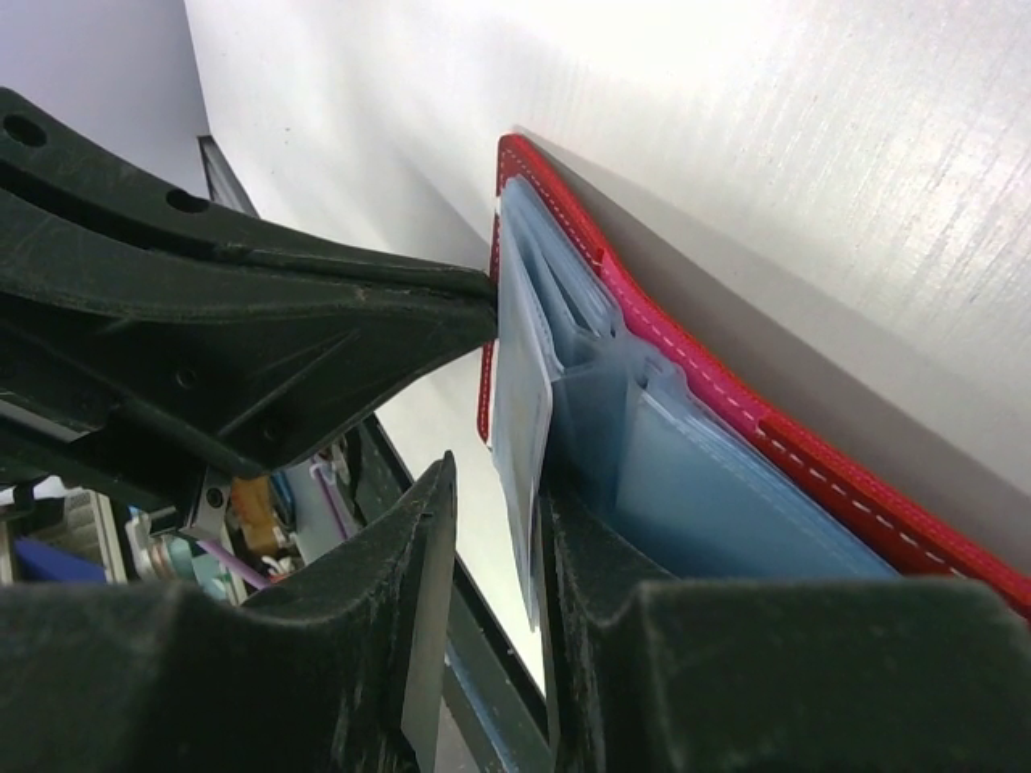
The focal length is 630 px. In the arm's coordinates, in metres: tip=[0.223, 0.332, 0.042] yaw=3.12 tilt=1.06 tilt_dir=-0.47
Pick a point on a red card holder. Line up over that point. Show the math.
Red card holder: pixel (890, 522)
Where the gripper would land: (527, 461)
Error right in the picture: about 0.077 m
Error up in the picture: about 0.032 m, ignoring height (the point only appears below the landing spot because of the viewpoint)
Picture right, in the arm's axes = (cos(yaw), sin(yaw)) = (cos(3.12), sin(3.12)) = (-1.000, 0.022)
Picture up, in the arm's axes = (-sin(yaw), cos(yaw)) = (-0.022, -1.000)
Move = error right * picture right + error up * picture up = 0.077 * (-1.000, 0.022) + 0.032 * (-0.022, -1.000) = (-0.078, -0.030) m
Goal = tip + move = (0.223, 0.332) + (-0.078, -0.030) = (0.145, 0.302) m
Distance to move = sqrt((-0.078)^2 + (-0.030)^2) = 0.084 m
Lined up before moving (within 0.02 m)? 0.084 >= 0.02, so no
